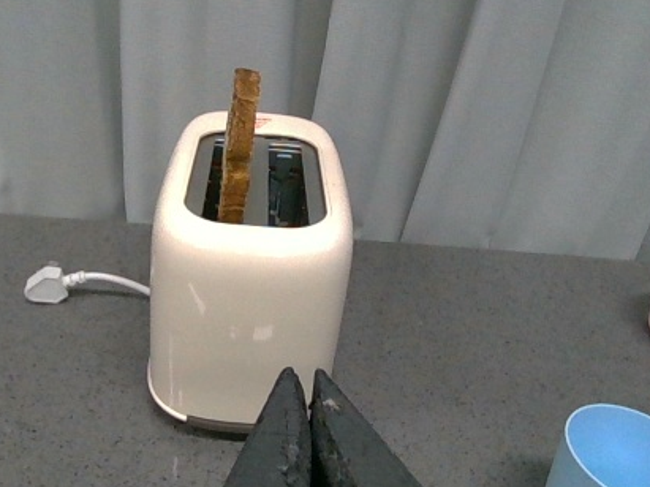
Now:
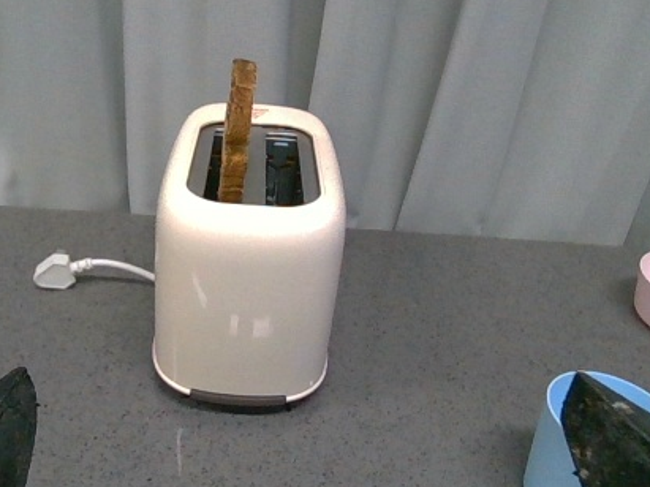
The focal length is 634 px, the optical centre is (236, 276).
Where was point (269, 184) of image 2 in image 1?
[272, 197]
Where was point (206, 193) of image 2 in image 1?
[205, 209]
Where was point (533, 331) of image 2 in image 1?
[544, 351]
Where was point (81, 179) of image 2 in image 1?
[76, 186]
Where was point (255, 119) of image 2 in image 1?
[258, 129]
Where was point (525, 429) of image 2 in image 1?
[538, 459]
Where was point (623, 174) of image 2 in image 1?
[638, 187]
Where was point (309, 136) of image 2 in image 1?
[314, 149]
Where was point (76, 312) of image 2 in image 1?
[68, 328]
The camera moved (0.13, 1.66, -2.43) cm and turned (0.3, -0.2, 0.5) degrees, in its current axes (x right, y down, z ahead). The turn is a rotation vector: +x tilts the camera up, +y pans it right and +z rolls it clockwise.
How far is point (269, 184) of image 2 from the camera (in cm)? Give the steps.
Same point in image 1: (272, 197)
Lens distortion: small
Corrected for the turn = (272, 197) rotated by (-0.3, 0.2, -0.5) degrees = (274, 200)
Disparity in y = 200 - 184 = 16 px
Pixels from centre = 200 - 276 = -76 px
Depth = (focal length · move down - pixels from centre · move ahead) / disparity = (634 · 1.66 - (-76) · (-2.43)) / 16 = (1052.44 - 184.68) / 16 = 867.76 / 16 = 54.2 cm
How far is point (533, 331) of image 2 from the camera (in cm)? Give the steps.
Same point in image 1: (544, 351)
Lens distortion: small
Corrected for the turn = (544, 351) rotated by (-0.3, 0.2, -0.5) degrees = (548, 352)
Disparity in y = 352 - 331 = 21 px
Pixels from centre = 352 - 276 = 76 px
Depth = (focal length · move down - pixels from centre · move ahead) / disparity = (634 · 1.66 - 76 · (-2.43)) / 21 = (1052.44 - (-184.68)) / 21 = 1237.12 / 21 = 58.9 cm
